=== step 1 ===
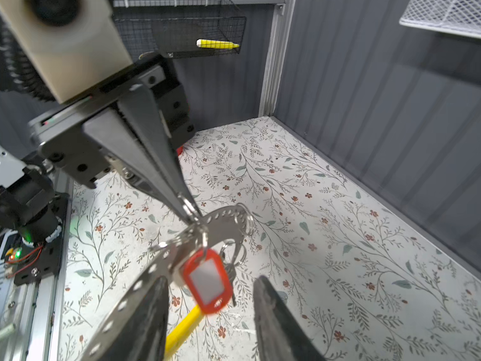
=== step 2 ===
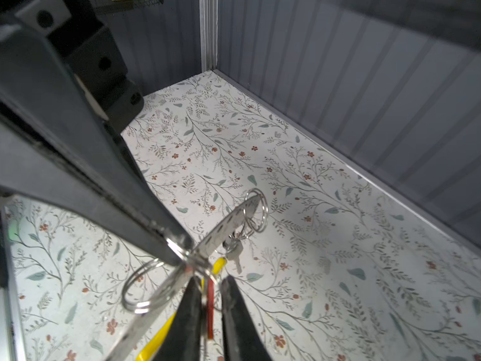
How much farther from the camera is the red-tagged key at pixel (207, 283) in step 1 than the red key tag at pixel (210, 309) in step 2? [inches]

1.1 inches.

